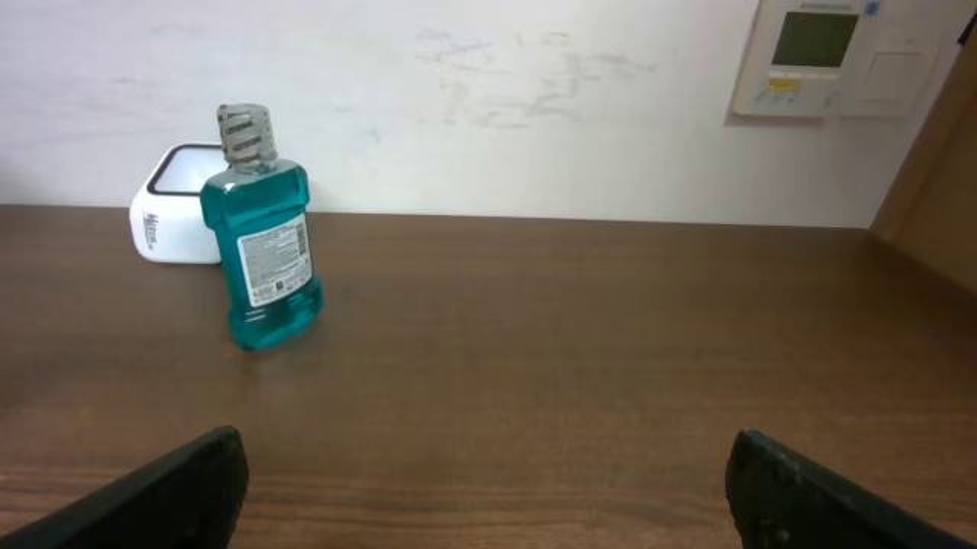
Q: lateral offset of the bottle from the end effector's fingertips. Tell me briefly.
Close to 15.6 centimeters left.

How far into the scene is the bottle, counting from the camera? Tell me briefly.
33.4 centimeters from the camera.

